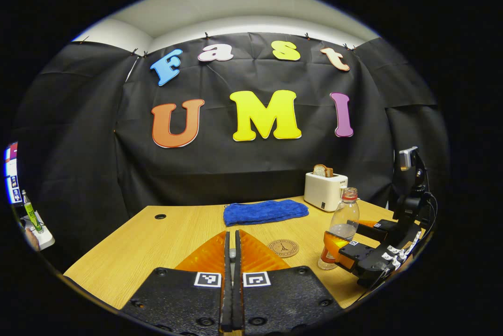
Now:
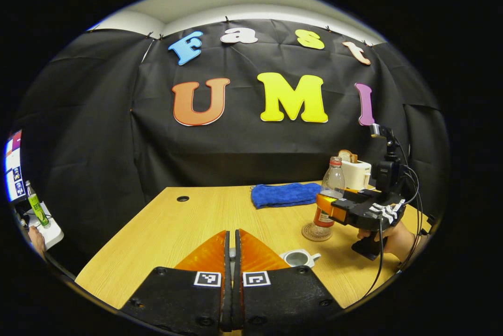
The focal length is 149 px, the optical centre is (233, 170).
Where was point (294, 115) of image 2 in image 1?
[266, 133]
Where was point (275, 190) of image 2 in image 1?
[247, 208]
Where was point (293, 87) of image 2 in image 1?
[265, 105]
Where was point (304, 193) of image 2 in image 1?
[275, 210]
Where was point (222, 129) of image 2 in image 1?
[197, 151]
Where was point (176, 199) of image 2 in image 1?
[154, 217]
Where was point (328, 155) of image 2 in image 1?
[303, 170]
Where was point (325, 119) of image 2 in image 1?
[298, 135]
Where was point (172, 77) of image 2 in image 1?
[152, 98]
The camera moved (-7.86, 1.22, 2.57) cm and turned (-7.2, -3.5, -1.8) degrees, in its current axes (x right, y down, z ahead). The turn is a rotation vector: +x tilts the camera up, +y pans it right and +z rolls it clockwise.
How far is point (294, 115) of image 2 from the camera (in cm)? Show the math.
In image 1: (266, 133)
Lens distortion: too large to triangulate
Depth ≈ 61.1 cm
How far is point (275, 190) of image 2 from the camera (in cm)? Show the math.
In image 1: (247, 208)
Lens distortion: too large to triangulate
Depth ≈ 56.5 cm
